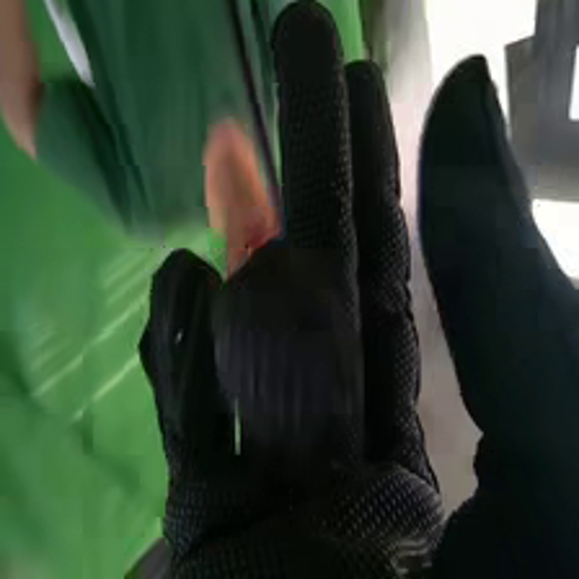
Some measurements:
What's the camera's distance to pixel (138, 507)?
Around 123.8 centimeters.
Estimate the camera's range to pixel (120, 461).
Around 116.9 centimeters.
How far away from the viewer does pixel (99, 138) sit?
Around 56.9 centimeters.
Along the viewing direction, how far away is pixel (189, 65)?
Around 58.2 centimeters.
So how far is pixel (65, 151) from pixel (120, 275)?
Around 59.3 centimeters.
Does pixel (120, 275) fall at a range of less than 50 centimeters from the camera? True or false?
False.
